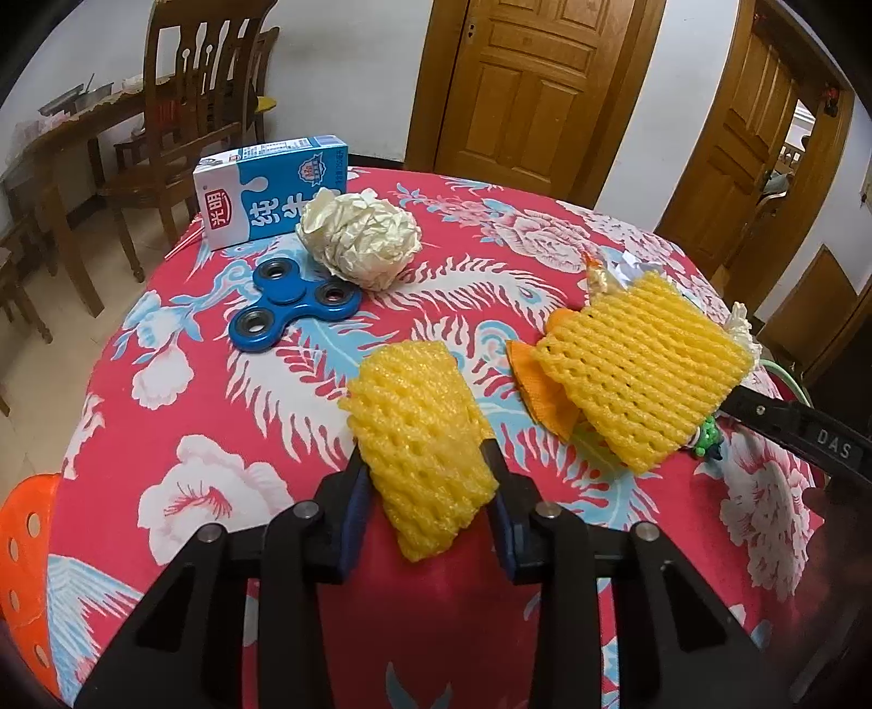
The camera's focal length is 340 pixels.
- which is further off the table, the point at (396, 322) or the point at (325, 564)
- the point at (325, 564)
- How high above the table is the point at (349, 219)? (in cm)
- about 4.8 cm
